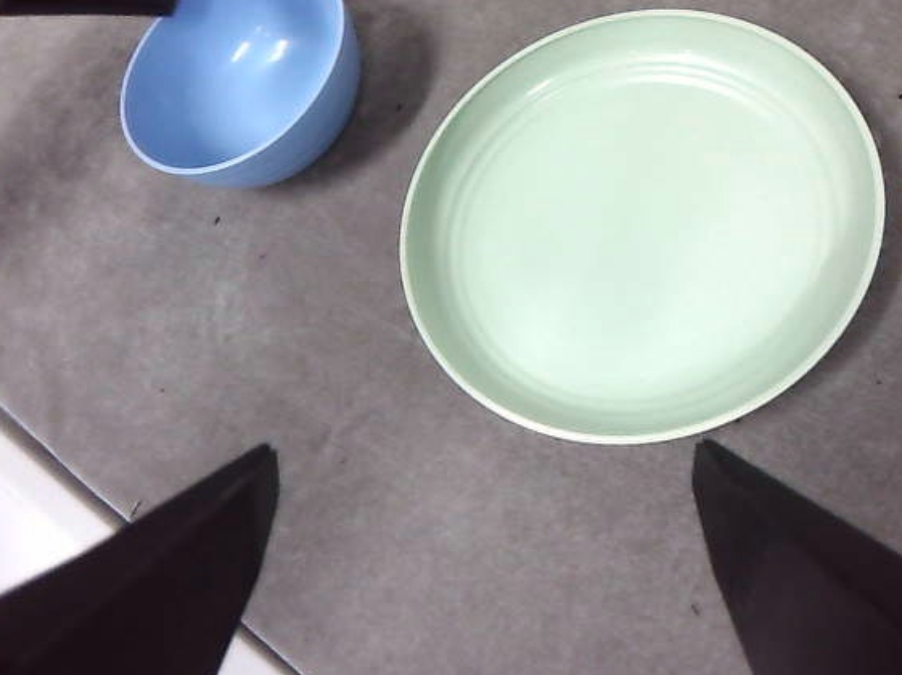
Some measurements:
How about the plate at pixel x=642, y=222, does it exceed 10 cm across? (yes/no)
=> yes
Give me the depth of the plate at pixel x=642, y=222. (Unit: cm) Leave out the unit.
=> 32
